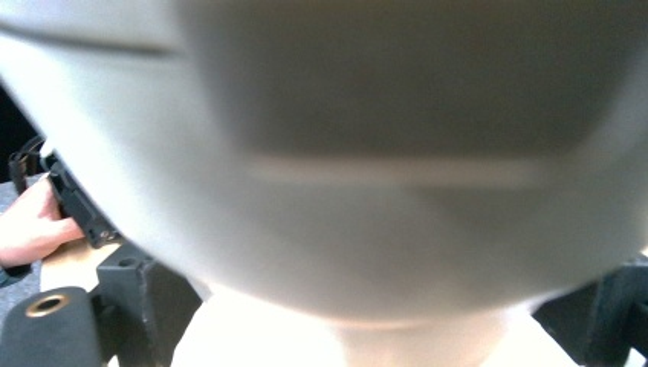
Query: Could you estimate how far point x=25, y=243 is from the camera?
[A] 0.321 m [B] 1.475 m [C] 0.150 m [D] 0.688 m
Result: [A] 0.321 m
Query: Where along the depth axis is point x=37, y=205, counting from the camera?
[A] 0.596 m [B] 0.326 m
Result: [B] 0.326 m
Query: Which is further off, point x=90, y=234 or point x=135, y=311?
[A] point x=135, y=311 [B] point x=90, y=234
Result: [B] point x=90, y=234
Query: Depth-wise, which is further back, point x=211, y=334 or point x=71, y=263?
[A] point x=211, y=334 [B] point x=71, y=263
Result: [B] point x=71, y=263
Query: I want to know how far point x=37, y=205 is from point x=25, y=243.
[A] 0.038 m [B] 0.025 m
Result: [A] 0.038 m
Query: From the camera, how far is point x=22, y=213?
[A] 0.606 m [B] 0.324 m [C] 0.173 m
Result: [B] 0.324 m
